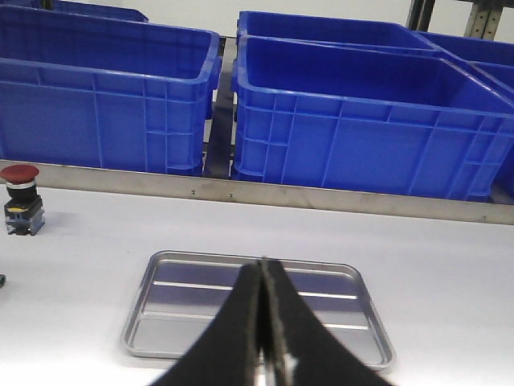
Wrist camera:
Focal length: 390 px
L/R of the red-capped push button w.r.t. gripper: Left.
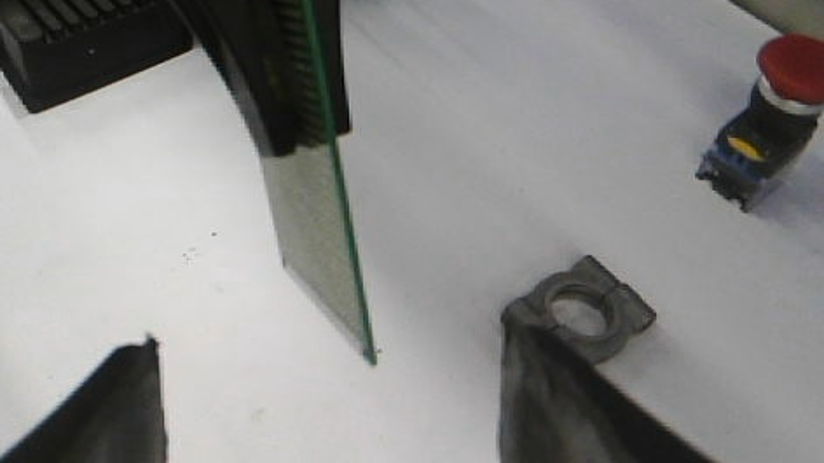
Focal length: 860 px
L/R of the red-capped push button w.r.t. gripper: Right.
